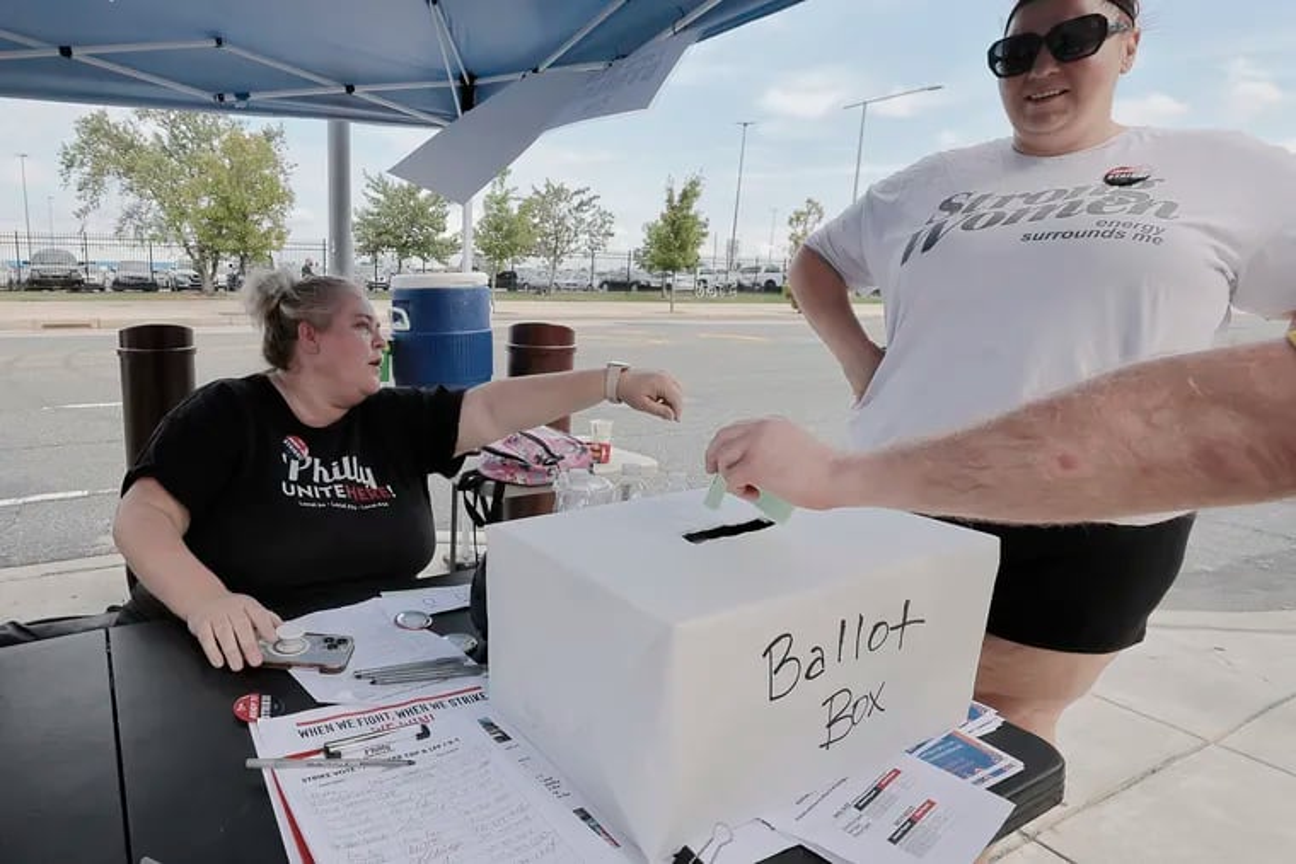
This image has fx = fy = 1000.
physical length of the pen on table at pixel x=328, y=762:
14 cm
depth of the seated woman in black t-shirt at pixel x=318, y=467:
142 cm
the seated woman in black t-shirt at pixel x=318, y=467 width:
45 cm
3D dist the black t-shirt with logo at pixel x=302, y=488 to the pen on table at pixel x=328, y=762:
61 cm
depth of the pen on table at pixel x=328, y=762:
86 cm
